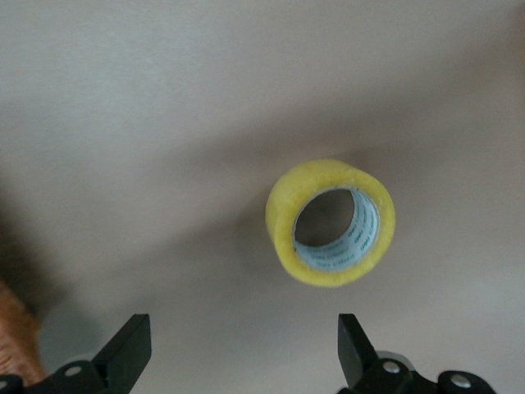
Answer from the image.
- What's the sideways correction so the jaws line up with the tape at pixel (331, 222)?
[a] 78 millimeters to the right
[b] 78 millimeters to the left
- a
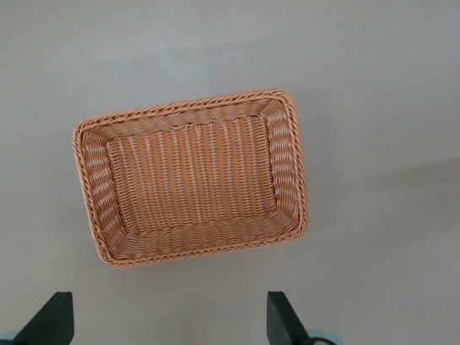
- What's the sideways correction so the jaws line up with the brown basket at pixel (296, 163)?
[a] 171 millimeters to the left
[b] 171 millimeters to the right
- b
